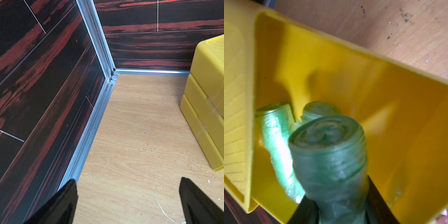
**Question:** Give the straight-line distance between the aluminium wall rail @ x=90, y=131 and the tool tip. Use millimetres. A rough figure will do.
**Answer:** About 404 mm from the aluminium wall rail @ x=90, y=131.

